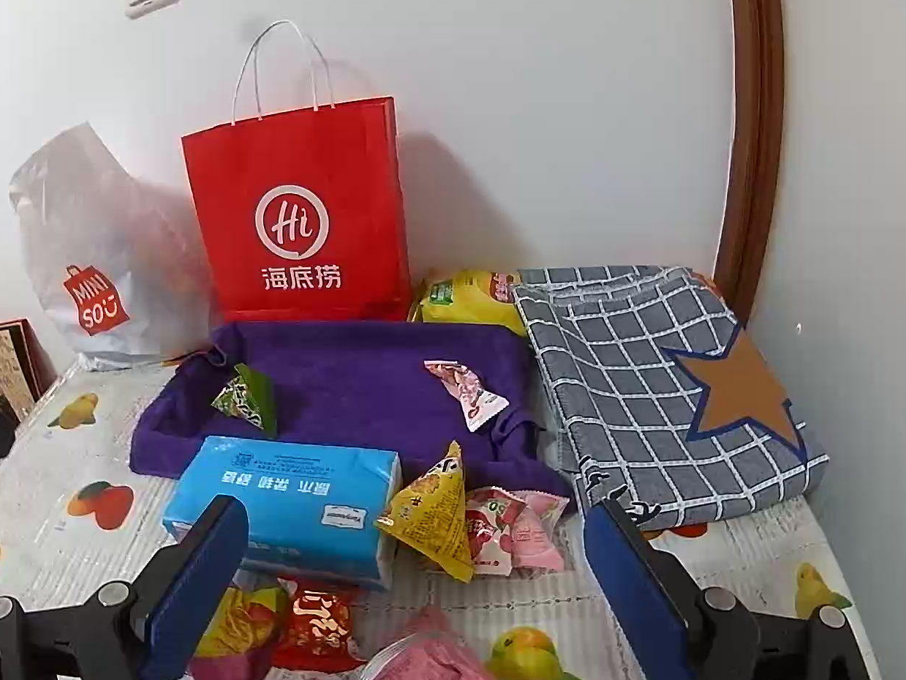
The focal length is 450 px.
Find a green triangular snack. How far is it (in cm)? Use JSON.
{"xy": [247, 399], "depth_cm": 39.4}
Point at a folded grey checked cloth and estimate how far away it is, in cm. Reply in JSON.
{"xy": [655, 379], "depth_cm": 40.6}
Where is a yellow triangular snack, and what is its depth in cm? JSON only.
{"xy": [431, 514], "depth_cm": 26.5}
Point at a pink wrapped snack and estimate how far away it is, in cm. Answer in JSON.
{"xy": [421, 678], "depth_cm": 19.0}
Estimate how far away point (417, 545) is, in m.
0.254
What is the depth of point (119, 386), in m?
0.486
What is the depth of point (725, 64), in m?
0.385
